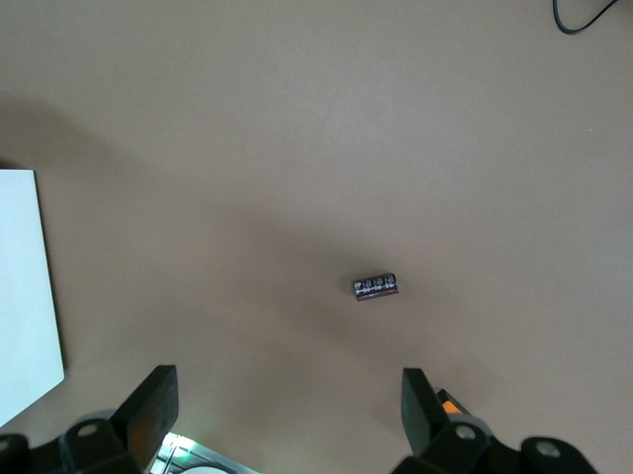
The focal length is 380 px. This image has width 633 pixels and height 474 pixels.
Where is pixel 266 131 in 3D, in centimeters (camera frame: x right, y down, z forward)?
(-7.5, -15.3, 54.9)

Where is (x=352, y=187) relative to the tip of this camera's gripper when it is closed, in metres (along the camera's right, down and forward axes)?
(0.059, -0.134, 0.391)

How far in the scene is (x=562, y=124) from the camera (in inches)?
20.37

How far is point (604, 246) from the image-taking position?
54.3 cm

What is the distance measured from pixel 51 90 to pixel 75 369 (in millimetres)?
454

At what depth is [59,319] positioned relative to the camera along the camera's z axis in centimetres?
63.2

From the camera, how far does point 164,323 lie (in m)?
0.619

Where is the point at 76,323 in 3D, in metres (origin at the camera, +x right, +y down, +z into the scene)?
(-0.403, 0.141, 0.631)

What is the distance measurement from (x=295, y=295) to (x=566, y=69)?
490 millimetres

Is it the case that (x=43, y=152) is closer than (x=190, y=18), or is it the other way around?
(x=190, y=18)

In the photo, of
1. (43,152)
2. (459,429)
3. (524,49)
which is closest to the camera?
(459,429)

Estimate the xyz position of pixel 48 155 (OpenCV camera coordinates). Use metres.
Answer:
(-0.414, -0.127, 0.581)

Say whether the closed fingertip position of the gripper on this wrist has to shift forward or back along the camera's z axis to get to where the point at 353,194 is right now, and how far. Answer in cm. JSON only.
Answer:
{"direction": "forward", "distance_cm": 39.3}

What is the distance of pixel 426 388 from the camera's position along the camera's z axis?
0.419 ft

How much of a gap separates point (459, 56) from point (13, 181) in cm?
65.1

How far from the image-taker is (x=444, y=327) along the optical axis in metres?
0.583

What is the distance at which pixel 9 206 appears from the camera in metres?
0.537

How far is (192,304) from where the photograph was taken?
0.608m

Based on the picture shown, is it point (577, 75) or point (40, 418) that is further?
point (40, 418)

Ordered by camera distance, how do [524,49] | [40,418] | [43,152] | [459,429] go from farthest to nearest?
[40,418] → [43,152] → [524,49] → [459,429]

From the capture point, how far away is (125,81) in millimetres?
551

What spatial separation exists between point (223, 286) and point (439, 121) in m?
0.403

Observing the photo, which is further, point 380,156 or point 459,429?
point 380,156

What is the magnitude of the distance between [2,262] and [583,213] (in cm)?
81.4

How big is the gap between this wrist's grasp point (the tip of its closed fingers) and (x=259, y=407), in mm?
527

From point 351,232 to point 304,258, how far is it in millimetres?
81

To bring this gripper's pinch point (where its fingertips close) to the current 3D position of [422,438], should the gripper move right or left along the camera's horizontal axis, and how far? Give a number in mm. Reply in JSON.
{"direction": "right", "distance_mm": 43}
